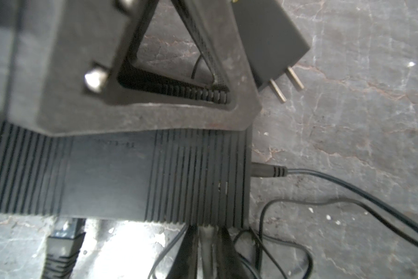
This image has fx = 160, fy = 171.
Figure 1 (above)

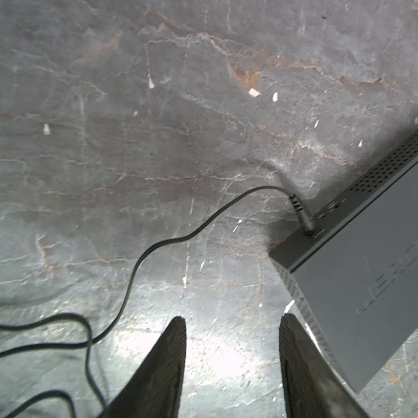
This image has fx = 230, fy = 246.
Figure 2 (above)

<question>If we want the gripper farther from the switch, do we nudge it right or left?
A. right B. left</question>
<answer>B.</answer>
